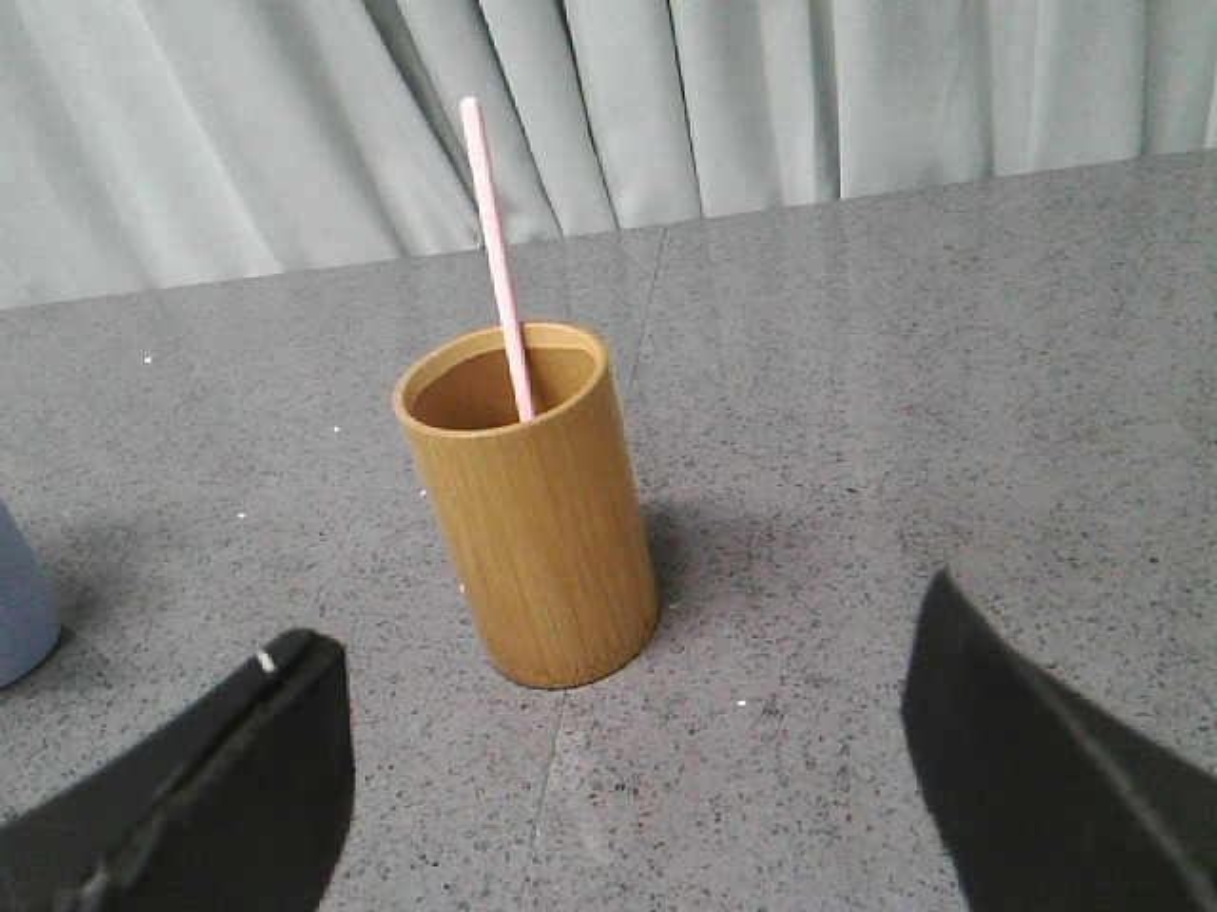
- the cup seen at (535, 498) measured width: 8 cm
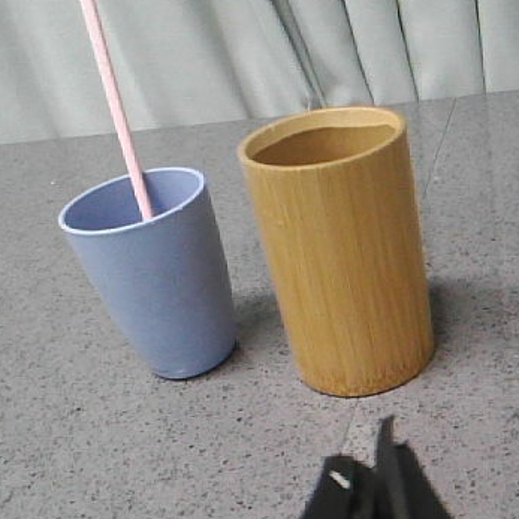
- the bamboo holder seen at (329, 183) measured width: 7 cm
